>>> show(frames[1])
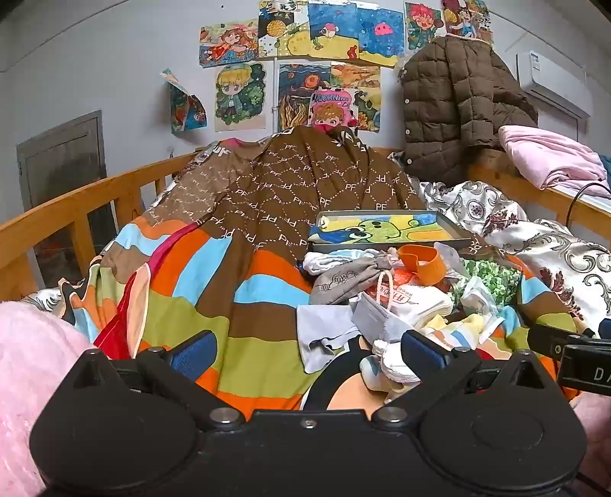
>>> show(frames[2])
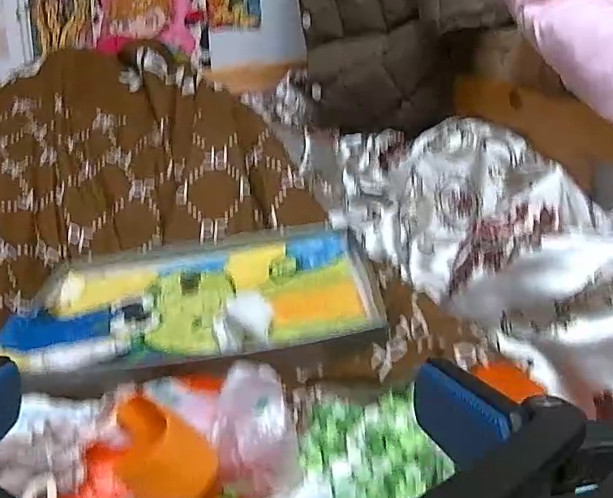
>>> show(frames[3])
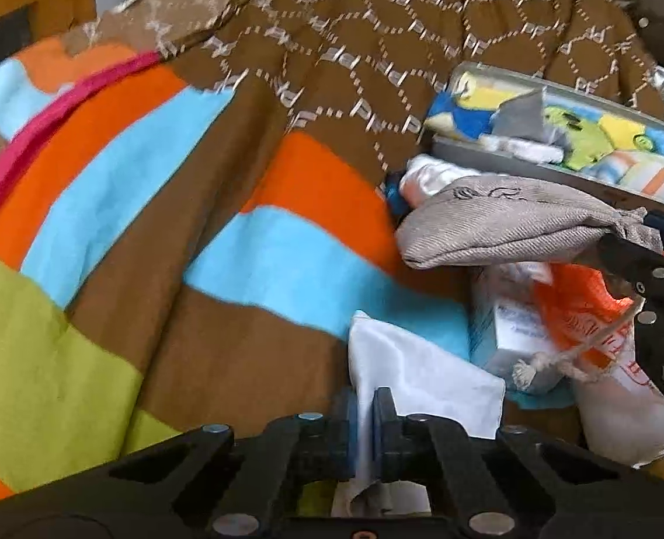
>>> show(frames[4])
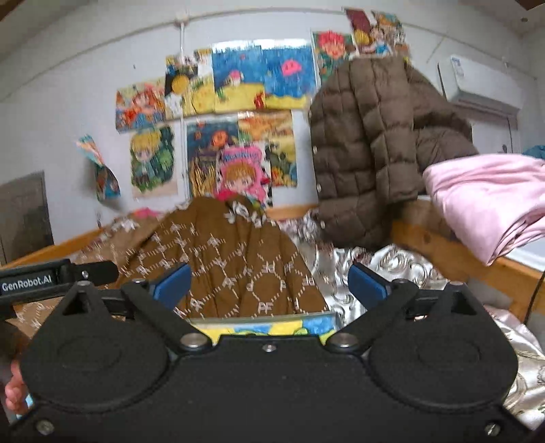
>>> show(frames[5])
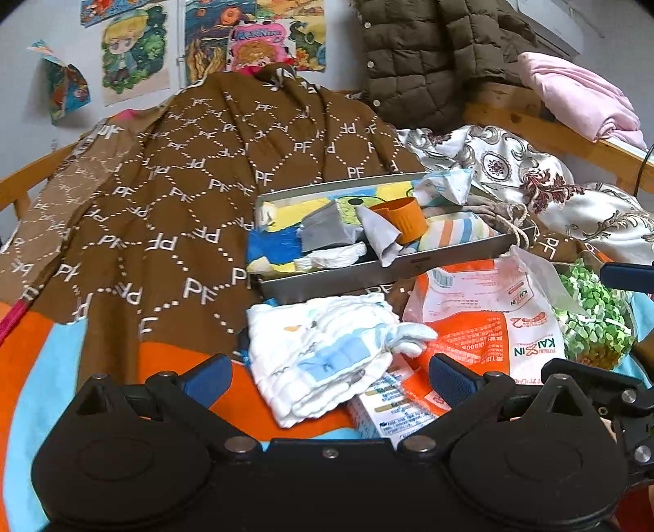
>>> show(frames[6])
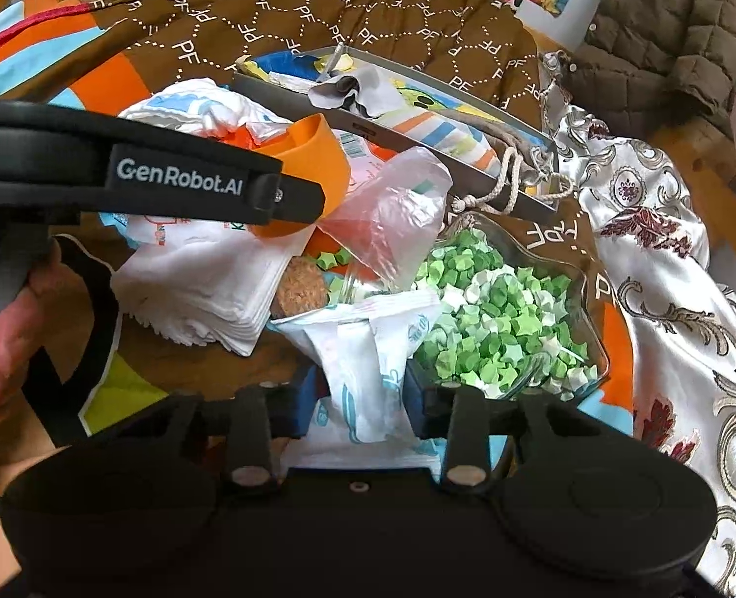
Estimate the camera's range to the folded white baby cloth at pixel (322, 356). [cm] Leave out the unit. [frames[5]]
20.2
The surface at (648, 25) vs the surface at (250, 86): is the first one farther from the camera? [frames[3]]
Yes
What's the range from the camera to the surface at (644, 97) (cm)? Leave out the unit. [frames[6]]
43.8
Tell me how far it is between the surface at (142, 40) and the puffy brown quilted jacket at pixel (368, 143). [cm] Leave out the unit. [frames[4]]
130.8
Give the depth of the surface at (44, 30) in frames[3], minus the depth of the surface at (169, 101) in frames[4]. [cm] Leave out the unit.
-64.9
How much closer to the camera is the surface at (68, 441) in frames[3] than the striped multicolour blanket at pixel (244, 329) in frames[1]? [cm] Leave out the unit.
20.3
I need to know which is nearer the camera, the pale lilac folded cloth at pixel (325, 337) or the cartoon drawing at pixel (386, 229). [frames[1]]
pale lilac folded cloth
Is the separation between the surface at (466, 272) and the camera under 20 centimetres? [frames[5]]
No
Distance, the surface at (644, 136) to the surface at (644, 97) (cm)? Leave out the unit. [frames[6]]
7.5
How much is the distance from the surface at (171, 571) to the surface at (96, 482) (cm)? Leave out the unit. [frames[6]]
2.4
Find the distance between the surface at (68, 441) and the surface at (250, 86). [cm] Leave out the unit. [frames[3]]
27.9
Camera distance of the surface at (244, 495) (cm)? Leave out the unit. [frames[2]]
32.6
